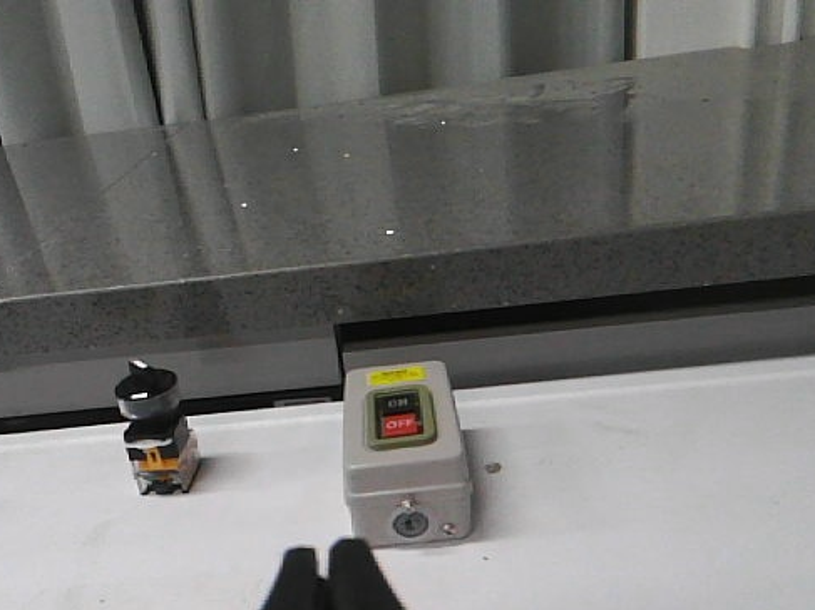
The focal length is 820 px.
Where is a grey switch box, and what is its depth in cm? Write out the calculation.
Location: (409, 488)
Opposite edges: (343, 460), (463, 448)
Apparent size = sqrt((463 - 343)^2 + (460 - 448)^2) = 121 px
Real size ≈ 5.5 cm
Depth = focal length * real size / apparent size = 820 * 5.5 / 121 = 37.3 cm
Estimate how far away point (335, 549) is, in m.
0.110
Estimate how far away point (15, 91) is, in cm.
107.9
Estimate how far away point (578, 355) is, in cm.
51.5
